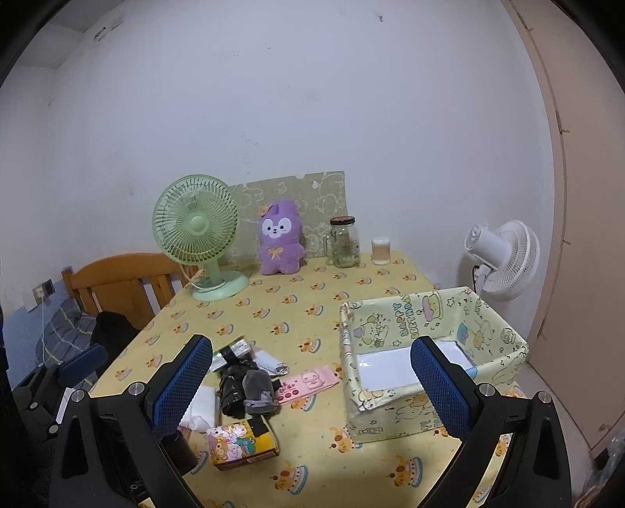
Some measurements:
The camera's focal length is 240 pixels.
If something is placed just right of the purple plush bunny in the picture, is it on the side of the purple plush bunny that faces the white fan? yes
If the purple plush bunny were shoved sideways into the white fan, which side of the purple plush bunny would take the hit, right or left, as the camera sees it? right
